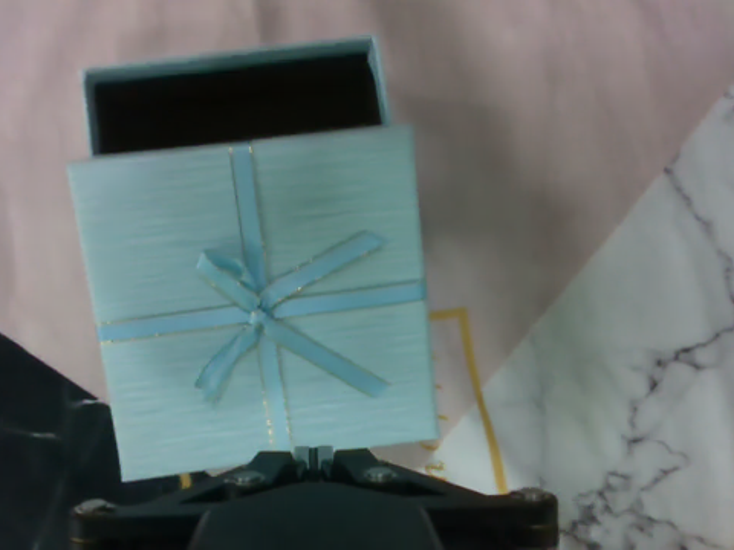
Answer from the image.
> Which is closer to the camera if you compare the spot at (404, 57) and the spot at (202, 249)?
the spot at (202, 249)
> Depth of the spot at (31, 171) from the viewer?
385 mm
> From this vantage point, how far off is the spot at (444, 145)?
411 mm
